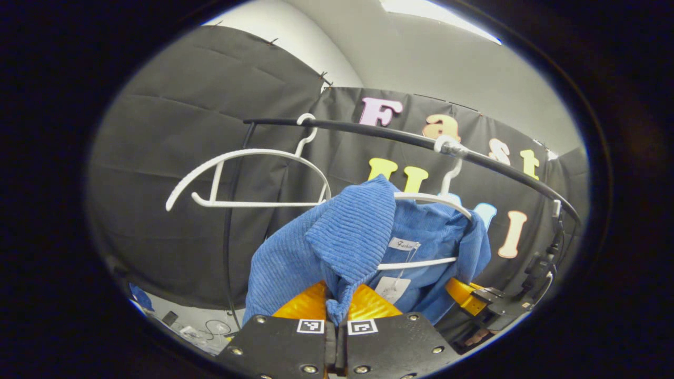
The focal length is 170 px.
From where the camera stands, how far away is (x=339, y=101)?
3.656ft

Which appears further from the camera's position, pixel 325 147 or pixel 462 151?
pixel 325 147

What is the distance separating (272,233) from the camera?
104.5 centimetres

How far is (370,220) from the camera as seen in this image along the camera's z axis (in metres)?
0.117

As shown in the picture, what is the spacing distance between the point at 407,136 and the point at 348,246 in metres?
0.198

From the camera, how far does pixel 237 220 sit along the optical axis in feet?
2.760

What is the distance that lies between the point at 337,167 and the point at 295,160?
29.6 centimetres

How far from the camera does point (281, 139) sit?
987 mm

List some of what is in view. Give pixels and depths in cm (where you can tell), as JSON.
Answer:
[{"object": "black rail", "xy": [389, 134], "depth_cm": 22.7}, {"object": "black upright post", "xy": [227, 237], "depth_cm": 41.7}, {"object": "blue ribbed garment", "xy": [347, 237], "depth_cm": 11.0}, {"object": "empty white hanger", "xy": [247, 176]}]

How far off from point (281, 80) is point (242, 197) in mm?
909

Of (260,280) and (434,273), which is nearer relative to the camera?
(260,280)

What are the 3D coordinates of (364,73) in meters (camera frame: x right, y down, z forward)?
(0.505, -2.403, 2.262)

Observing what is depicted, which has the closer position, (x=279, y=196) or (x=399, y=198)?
(x=399, y=198)

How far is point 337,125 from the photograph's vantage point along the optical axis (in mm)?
263

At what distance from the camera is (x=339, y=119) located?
108.1cm

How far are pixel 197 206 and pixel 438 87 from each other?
341.6 centimetres

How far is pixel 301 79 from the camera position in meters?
0.986

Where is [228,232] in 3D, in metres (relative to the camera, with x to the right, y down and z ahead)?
(-0.327, 0.140, 0.418)
